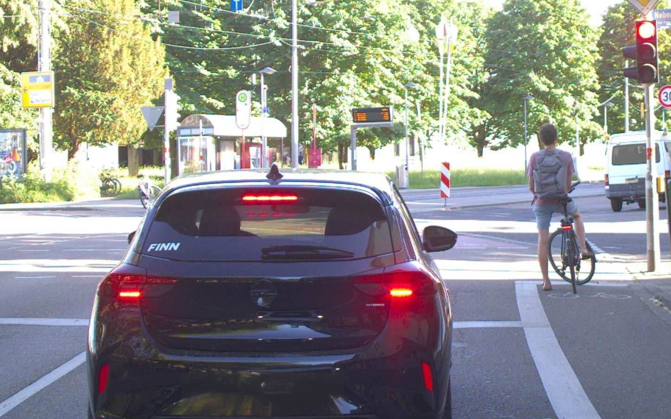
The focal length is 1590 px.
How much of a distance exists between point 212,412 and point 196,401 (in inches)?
7.3

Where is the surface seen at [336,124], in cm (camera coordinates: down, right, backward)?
(-406, 5, -7669)

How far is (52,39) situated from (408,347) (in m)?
53.6

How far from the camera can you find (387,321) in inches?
276

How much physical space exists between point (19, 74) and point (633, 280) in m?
44.9

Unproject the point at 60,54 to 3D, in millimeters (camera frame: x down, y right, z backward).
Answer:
(-5401, -9621, -55810)

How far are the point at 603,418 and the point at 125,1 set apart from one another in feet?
186

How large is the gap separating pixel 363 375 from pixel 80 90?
186ft

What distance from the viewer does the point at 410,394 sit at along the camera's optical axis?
6.99m

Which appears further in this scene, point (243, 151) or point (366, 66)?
point (366, 66)

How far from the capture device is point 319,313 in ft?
22.8

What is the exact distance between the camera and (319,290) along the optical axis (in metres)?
6.96

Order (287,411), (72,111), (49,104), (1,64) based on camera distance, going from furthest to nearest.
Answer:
1. (72,111)
2. (1,64)
3. (49,104)
4. (287,411)

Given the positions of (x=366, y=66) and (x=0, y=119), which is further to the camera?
(x=366, y=66)

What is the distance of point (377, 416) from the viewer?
6897 mm

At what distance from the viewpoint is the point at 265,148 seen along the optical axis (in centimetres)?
6357

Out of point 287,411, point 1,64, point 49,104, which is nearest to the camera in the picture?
point 287,411

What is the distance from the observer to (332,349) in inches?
273

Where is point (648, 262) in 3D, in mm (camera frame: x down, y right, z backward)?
(754, 4496, -22760)

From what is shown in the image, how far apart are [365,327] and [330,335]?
159 mm

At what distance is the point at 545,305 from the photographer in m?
16.3

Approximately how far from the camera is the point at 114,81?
209 ft

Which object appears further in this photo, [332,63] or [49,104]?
[332,63]
